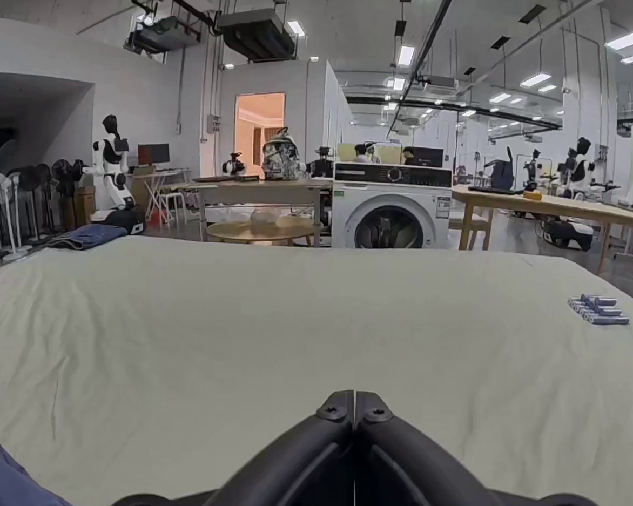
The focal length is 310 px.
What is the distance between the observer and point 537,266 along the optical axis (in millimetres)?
801

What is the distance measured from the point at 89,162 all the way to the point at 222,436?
210.99 inches

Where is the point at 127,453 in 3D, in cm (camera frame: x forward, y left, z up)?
(25.0, 21.5, -21.4)

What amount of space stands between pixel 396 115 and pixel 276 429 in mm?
7625

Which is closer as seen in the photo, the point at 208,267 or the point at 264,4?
the point at 208,267

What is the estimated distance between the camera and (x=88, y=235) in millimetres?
972

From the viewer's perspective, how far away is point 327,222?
1.79 meters

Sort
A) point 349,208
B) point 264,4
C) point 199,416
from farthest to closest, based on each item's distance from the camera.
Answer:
point 264,4 > point 349,208 > point 199,416

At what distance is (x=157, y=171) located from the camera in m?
4.79

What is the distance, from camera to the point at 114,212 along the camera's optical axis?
3.28m

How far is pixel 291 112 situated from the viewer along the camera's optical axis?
6.04m

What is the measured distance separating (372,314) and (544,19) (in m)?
8.11

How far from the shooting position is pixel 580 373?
1.064ft

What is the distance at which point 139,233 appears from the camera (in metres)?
3.60

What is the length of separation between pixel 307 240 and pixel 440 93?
6920mm

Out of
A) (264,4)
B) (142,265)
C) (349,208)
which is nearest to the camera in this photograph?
(142,265)

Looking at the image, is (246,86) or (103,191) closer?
(103,191)

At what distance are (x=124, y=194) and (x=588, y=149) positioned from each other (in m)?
6.54

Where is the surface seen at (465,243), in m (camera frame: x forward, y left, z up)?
(1.522, -0.798, 0.055)

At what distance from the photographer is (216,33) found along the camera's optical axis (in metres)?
4.89

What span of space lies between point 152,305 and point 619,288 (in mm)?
3468

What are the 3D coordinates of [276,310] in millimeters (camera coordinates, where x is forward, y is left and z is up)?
(581, 78, -109)
